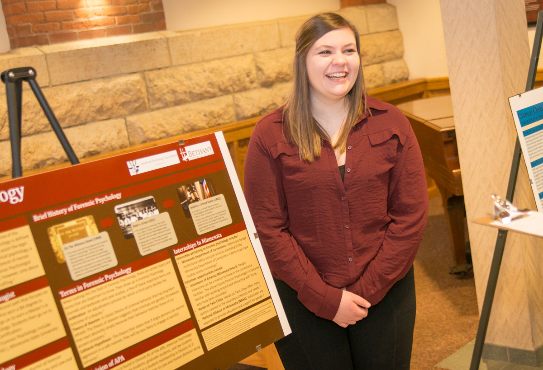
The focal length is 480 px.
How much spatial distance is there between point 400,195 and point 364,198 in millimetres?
133

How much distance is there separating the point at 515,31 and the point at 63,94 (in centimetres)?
252

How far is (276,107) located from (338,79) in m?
2.37

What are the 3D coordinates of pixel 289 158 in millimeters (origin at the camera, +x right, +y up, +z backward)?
(57, 85, -1531)

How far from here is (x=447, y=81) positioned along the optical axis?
4469 mm

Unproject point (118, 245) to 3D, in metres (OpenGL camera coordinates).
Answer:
(-0.36, -0.14, -1.14)

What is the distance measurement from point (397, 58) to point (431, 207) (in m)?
1.53

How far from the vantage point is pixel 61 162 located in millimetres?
2984

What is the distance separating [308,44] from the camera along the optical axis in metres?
1.54

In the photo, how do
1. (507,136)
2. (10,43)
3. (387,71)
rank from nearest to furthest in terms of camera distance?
(507,136) → (10,43) → (387,71)

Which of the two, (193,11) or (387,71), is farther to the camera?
(387,71)

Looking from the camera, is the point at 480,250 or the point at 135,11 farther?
the point at 135,11

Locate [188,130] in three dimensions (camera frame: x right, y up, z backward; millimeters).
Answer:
(-599, 395, -3463)

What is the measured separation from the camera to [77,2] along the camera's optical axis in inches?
123

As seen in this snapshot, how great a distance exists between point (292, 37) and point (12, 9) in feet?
6.57

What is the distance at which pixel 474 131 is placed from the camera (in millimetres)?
2242

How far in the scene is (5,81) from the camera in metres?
1.21

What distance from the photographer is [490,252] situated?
2350 mm

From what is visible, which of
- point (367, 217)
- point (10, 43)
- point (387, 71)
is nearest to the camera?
point (367, 217)

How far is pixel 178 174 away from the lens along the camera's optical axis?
1262mm

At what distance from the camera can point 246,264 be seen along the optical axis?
1305mm

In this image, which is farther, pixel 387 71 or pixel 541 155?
pixel 387 71

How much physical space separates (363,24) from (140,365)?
13.2 ft
